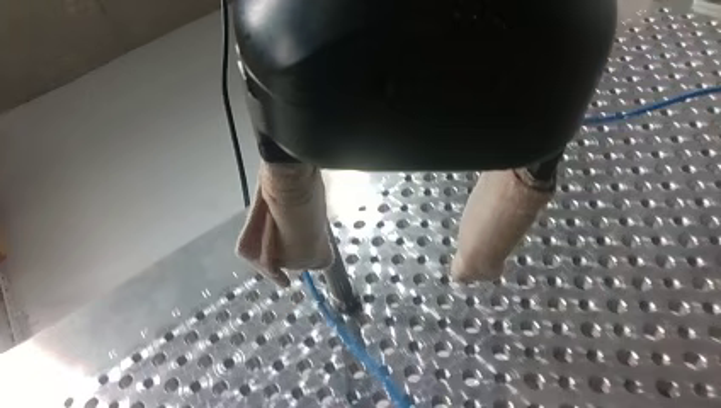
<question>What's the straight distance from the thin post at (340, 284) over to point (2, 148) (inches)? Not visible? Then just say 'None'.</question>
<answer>80.3 inches</answer>
